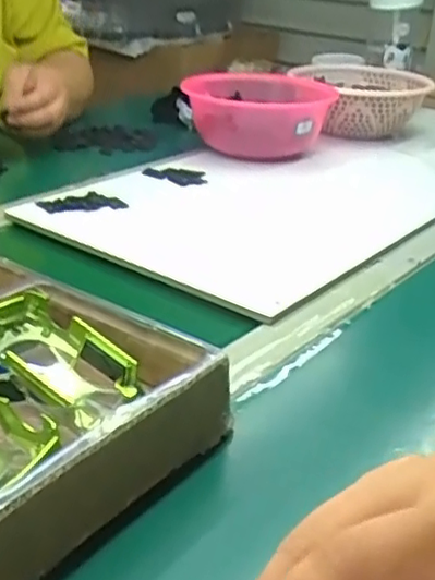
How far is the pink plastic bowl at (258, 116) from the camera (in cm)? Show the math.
Edges: (180, 91), (338, 95)
Actual size ≈ 20.7 cm
Size in pixels = sqrt((338 - 180)^2 + (95 - 91)^2) = 158 px
Focal length ≈ 700 px
Distance = focal length * actual size / size in pixels = 700 * 20.7 / 158 = 91.7 cm
